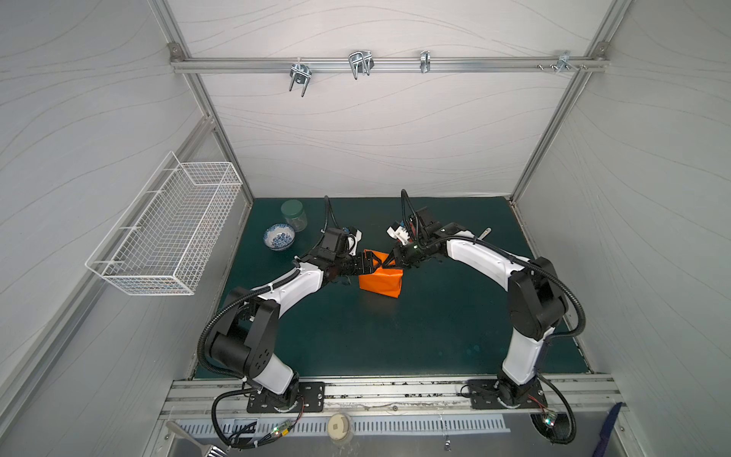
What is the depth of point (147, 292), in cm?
60.1
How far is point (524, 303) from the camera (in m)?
0.490
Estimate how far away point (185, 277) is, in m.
0.582
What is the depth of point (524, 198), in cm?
125.0
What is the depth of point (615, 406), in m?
0.740
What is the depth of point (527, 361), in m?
0.591
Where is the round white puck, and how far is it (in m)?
(338, 424), 0.620 m
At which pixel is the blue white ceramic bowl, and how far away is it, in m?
(279, 237), 1.094 m
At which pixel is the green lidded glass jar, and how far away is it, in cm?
(293, 211), 105.6 cm
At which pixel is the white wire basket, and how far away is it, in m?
(155, 245), 0.682 m
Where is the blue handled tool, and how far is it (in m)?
(604, 434), 0.703 m
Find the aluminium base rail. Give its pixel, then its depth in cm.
(182, 396), 76.4 cm
